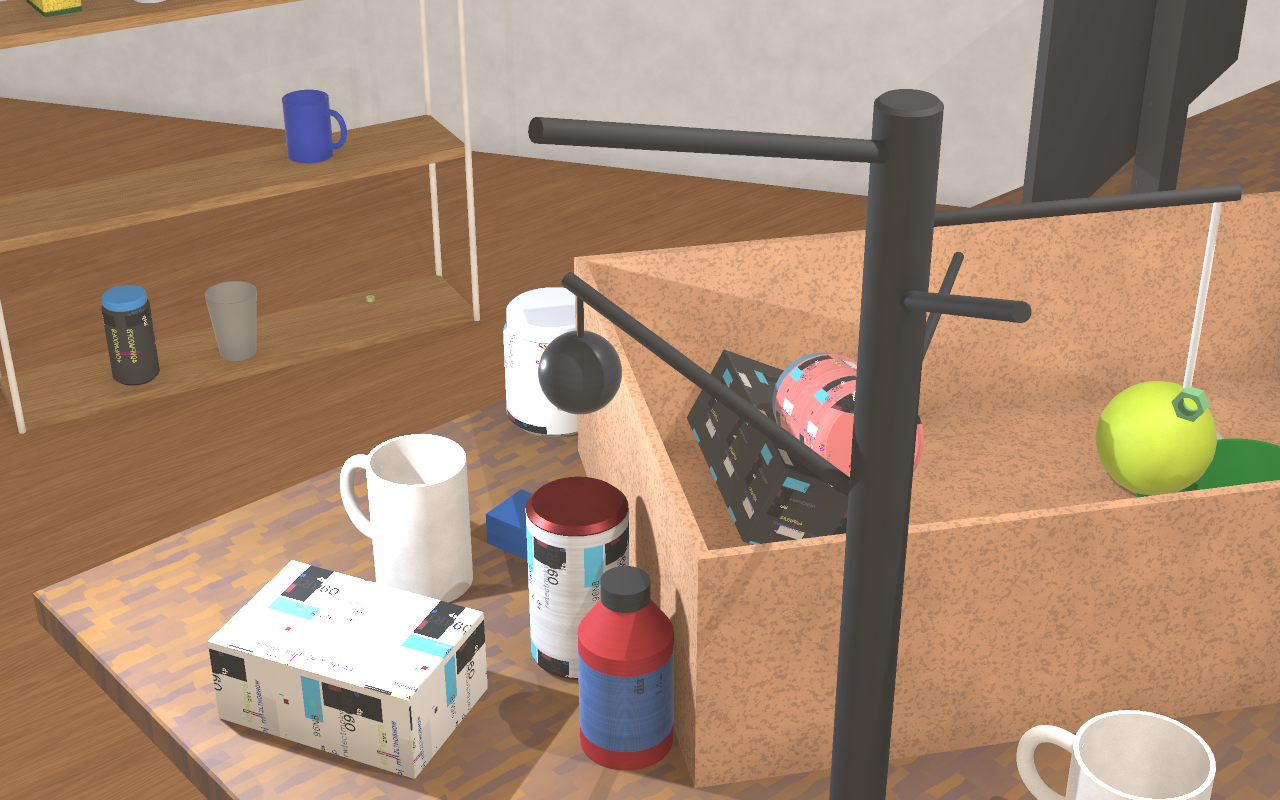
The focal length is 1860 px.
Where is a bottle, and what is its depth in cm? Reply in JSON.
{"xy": [626, 674], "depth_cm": 111.4}
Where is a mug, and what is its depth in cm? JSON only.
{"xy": [1124, 759], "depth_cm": 108.9}
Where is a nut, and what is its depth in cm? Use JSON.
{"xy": [1186, 411], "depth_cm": 81.3}
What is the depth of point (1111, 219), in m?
1.463
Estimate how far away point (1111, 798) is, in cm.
101.7
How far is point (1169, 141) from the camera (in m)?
1.643
